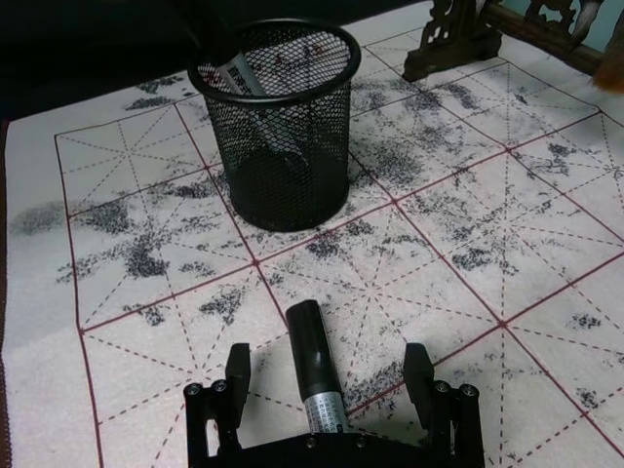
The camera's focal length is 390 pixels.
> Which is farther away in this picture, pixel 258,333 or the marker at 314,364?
pixel 258,333
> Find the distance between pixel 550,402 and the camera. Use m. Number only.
0.178
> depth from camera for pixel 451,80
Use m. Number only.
0.354
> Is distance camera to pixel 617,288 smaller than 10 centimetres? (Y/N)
N
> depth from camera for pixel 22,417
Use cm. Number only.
18.4
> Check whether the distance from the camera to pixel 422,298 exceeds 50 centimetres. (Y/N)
N
